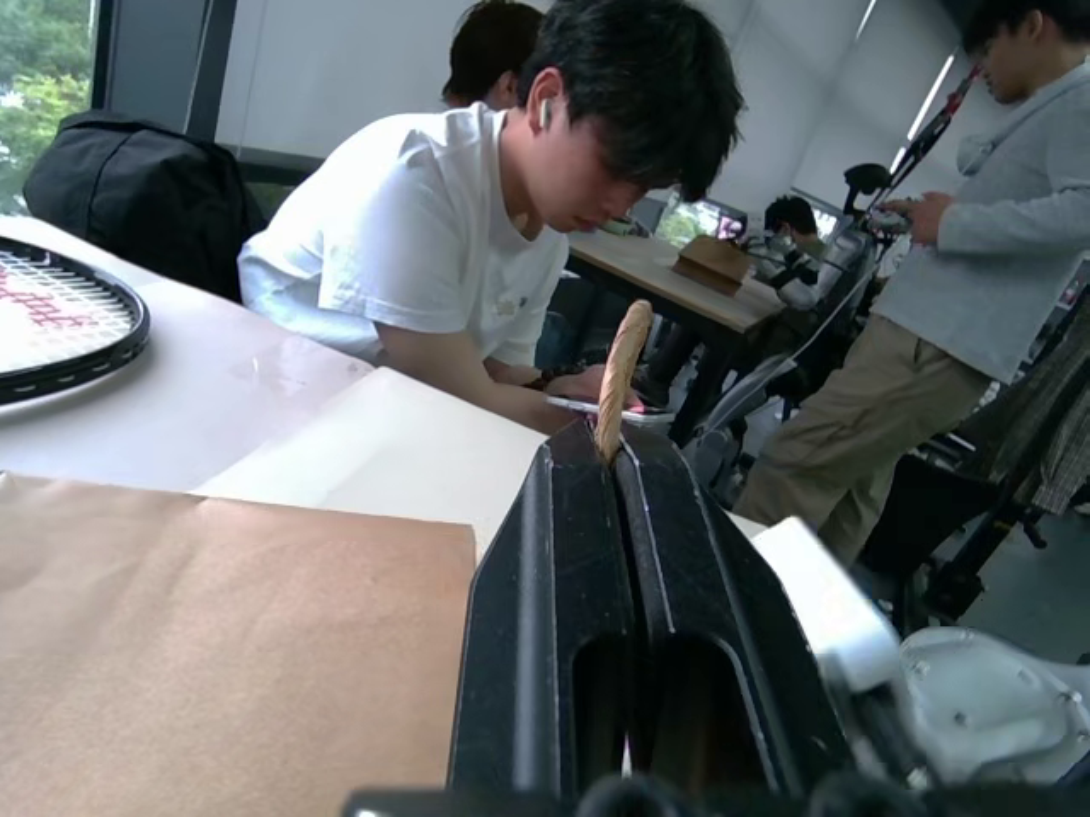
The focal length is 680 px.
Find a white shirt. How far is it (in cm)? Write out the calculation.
Position in the image: (399, 237)
Opposite edges: (401, 328), (406, 117)
Size in pixels = √((406 − 401)² + (328 − 117)²) = 211 px
Real size ≈ 23.7 cm
Distance from the camera = focal length × real size / size in pixels = 680 × 23.7 / 211 = 76.4 cm
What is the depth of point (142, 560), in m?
0.314
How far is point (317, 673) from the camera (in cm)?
28.1
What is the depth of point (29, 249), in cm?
55.0
